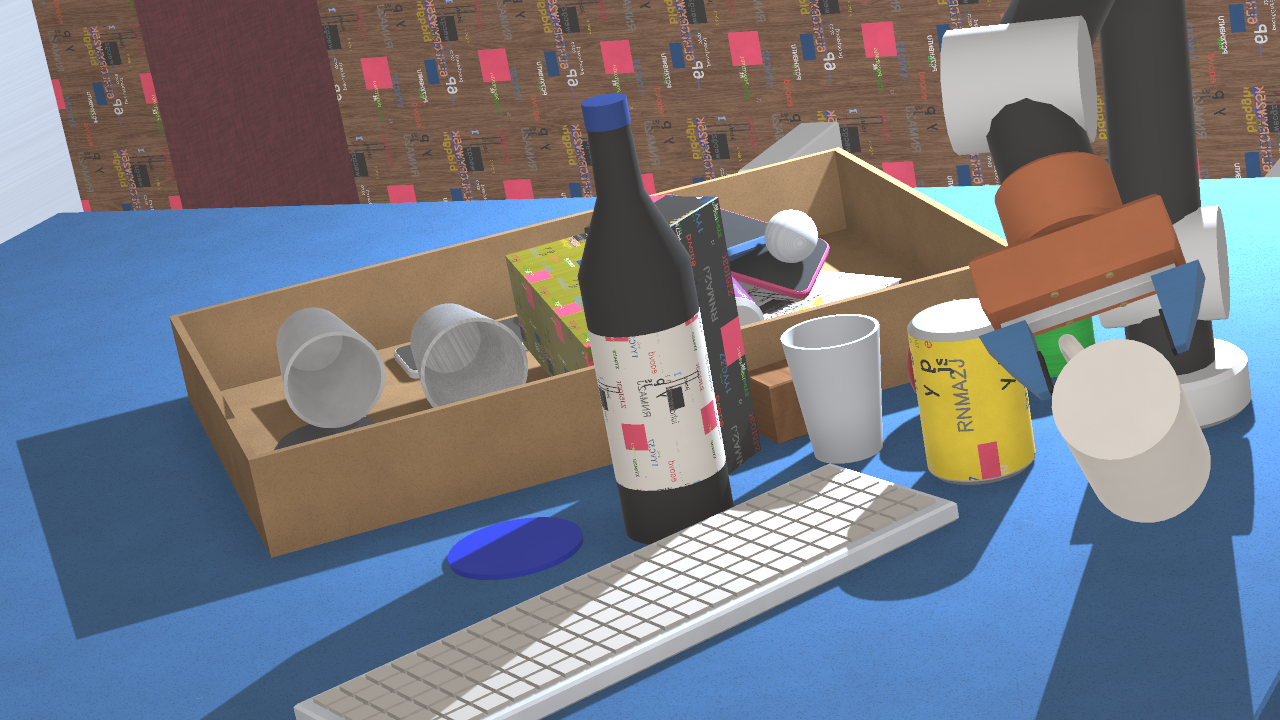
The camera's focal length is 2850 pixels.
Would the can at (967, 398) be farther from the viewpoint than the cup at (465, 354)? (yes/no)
no
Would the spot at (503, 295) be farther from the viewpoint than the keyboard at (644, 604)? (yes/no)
yes
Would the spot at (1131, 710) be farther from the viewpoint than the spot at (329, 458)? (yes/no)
no
